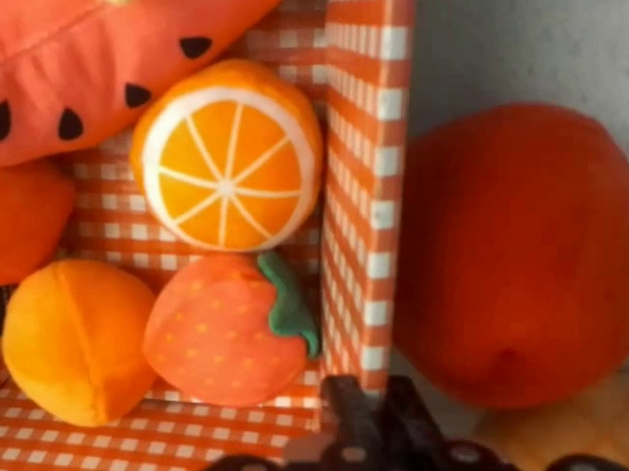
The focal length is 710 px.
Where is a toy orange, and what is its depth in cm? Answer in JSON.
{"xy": [227, 154], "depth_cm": 19.2}
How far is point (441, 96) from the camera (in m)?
0.222
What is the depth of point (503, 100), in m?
0.218
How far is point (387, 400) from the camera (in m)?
0.160
